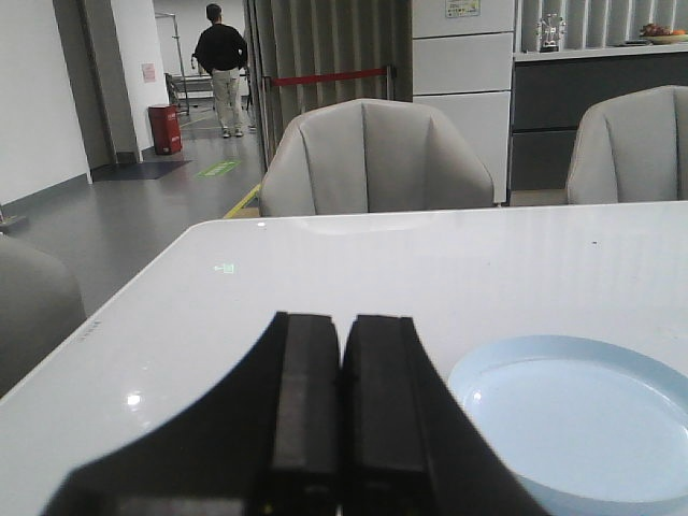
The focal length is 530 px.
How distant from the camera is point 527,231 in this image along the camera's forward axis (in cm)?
78.7

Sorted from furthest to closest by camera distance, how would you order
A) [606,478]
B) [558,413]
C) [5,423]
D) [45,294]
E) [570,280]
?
[45,294]
[570,280]
[5,423]
[558,413]
[606,478]

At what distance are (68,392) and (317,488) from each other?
47.3 cm

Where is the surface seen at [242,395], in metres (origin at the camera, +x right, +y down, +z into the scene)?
(-0.016, 0.025, 0.083)

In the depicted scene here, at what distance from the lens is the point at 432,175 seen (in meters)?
1.141

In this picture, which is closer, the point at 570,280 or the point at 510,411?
the point at 510,411

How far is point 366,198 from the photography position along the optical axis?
120.0cm

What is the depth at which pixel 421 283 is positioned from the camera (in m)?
0.637

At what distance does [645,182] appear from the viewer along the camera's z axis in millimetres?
1035

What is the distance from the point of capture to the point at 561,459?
0.354 metres

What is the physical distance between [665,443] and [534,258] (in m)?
0.346

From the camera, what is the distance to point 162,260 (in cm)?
77.0

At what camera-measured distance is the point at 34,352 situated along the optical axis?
0.704 metres

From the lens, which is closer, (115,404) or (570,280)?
(115,404)

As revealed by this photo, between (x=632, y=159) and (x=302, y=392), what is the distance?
3.661ft

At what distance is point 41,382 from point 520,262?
1.791 feet

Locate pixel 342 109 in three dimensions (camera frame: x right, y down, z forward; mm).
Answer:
(-6, -285, 1201)

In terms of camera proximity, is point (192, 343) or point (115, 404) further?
point (192, 343)

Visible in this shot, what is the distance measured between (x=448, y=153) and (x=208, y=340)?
0.739 metres

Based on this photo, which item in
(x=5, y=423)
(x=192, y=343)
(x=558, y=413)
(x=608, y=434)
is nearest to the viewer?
(x=608, y=434)

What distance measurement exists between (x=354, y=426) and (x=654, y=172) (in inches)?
44.88

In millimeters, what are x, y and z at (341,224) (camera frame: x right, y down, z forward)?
(-6, -17, 881)

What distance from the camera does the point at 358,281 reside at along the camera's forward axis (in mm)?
656
